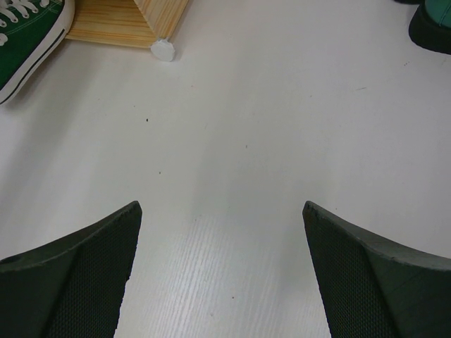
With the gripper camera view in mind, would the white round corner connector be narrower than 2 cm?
no
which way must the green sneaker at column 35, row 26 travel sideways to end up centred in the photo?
right
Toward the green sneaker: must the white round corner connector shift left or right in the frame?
left
